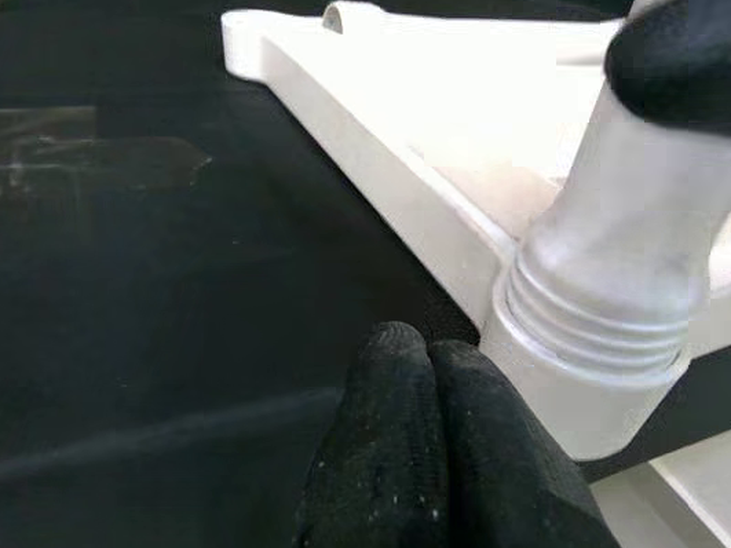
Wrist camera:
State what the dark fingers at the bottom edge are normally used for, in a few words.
Gripping and holding objects
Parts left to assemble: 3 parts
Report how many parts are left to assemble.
3 parts
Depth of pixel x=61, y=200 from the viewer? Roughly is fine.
By my estimate, pixel x=61, y=200 is 27 cm from the camera.
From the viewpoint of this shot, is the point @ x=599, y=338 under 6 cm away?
No.
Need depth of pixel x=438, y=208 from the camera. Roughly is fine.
From the viewpoint of this photo, pixel x=438, y=208 is 22 cm away.
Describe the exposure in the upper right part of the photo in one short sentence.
It is overexposed, with bright areas washed out to white.
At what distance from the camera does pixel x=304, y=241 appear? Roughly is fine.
The z-distance from the camera to pixel x=304, y=241 is 26 cm.
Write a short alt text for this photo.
Dark gripper fingers beside white plastic parts
